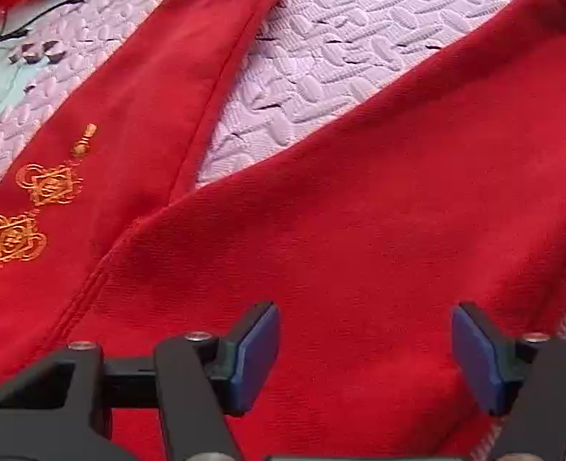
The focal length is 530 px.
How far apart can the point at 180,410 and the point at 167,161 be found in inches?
8.90

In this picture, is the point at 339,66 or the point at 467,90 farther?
the point at 339,66

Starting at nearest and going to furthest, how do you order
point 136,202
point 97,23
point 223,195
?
point 223,195, point 136,202, point 97,23

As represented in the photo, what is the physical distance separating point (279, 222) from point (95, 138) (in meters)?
0.170

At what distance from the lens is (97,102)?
13.96 inches

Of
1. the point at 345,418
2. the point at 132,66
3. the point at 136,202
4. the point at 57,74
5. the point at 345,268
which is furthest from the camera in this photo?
the point at 57,74

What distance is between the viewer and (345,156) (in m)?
0.239

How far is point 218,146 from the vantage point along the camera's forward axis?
302 millimetres

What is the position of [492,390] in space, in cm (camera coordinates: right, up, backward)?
(3.7, -3.0, -8.7)

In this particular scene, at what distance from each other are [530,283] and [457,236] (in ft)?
0.129

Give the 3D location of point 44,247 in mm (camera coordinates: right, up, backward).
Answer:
(-139, -12, -283)

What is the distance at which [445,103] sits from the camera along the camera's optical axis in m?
0.245

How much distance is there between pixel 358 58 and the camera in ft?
1.035

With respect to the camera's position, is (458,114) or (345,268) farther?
(458,114)

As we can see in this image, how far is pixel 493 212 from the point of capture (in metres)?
0.202

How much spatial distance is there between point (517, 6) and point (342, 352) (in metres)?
0.211

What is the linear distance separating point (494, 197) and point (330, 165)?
7.5cm

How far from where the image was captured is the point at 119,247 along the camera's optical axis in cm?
23.6

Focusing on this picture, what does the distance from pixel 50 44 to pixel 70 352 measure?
53.3 centimetres

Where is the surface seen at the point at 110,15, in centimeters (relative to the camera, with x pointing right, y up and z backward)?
(-18.7, 21.8, -49.9)

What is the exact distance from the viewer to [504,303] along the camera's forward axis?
0.172m

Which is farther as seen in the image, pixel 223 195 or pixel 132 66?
pixel 132 66

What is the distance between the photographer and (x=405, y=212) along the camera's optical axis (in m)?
0.217
